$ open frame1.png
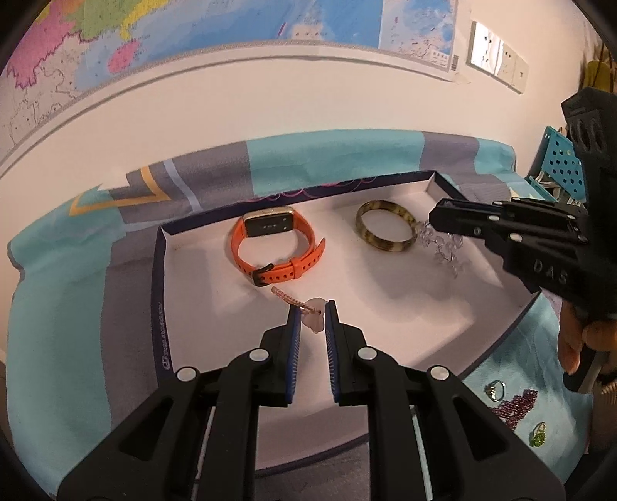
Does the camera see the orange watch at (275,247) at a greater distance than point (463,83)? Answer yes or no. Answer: no
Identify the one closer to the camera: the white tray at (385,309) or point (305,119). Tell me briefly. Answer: Closer: the white tray at (385,309)
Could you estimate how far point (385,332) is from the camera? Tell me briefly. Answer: Looks like 0.15 m.
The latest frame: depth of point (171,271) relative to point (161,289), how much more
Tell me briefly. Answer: Around 0.03 m deeper.
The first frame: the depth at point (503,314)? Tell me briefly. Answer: It's 0.16 m away.
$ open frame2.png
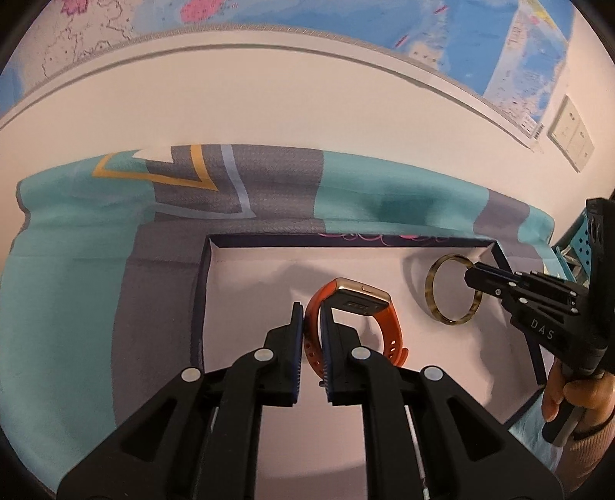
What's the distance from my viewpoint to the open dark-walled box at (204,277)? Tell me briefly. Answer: It's 0.14 m away.
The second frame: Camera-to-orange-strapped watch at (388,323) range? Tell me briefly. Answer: Looks like 0.14 m.
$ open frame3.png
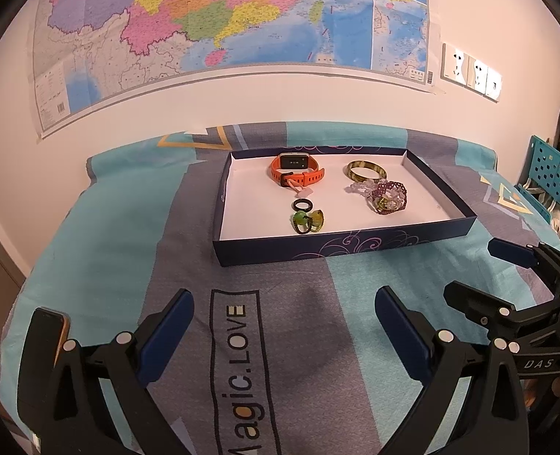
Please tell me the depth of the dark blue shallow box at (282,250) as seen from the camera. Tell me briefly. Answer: Its depth is about 0.19 m.
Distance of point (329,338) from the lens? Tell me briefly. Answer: I'd estimate 0.15 m.
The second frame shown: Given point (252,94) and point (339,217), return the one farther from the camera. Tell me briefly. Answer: The more distant is point (339,217).
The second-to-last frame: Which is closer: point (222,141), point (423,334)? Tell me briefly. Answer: It's point (423,334).
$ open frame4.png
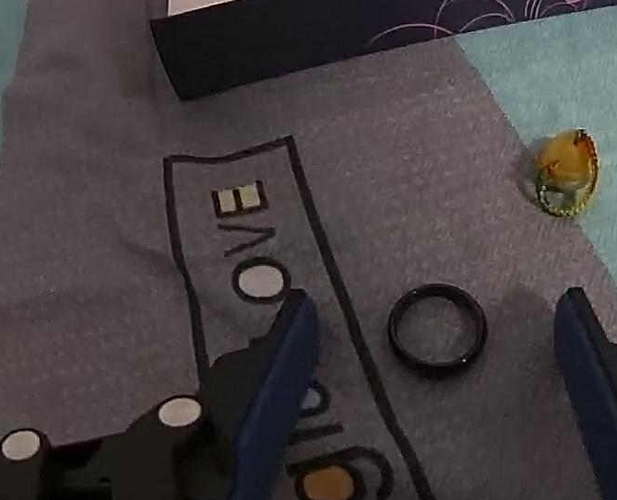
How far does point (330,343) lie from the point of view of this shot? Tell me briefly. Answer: Maybe 0.13 m.
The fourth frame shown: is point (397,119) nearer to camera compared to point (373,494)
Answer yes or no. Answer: no
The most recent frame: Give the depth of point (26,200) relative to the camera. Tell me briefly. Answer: I'd estimate 0.17 m.
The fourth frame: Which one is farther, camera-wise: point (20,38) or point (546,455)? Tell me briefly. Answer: It would be point (20,38).
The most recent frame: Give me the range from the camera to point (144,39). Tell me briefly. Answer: I'd say 0.20 m.
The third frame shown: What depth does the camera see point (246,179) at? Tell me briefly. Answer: Depth: 0.30 m.
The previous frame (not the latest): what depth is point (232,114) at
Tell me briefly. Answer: It's 0.36 m away.
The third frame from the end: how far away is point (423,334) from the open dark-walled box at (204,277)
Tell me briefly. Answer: Close to 0.17 m.
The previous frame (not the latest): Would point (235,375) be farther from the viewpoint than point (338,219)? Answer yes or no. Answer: no
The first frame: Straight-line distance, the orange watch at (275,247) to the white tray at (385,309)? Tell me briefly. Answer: About 0.10 m apart.
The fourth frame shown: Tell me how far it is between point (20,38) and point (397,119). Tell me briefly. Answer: Somewhere around 0.17 m.
